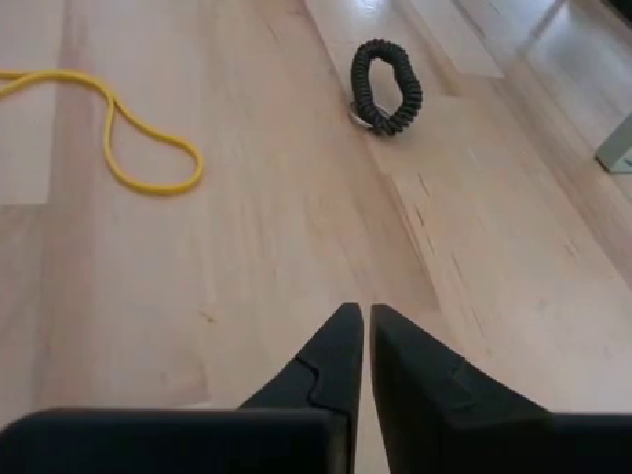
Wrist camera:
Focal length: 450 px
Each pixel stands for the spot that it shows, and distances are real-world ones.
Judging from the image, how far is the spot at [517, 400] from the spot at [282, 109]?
0.191 m.
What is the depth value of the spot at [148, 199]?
0.172 m.
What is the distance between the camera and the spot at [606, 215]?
0.244 m.
